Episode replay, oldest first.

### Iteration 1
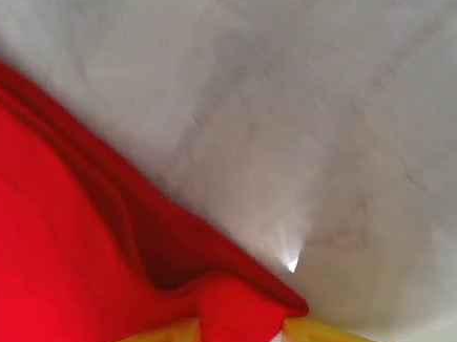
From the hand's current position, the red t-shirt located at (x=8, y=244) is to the left.

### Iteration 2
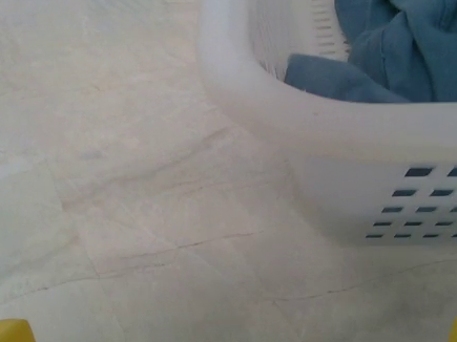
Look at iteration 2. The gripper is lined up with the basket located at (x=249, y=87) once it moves 0.1 inches right and 2.0 inches up.
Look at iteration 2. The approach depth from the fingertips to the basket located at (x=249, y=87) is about 1.0 inches.
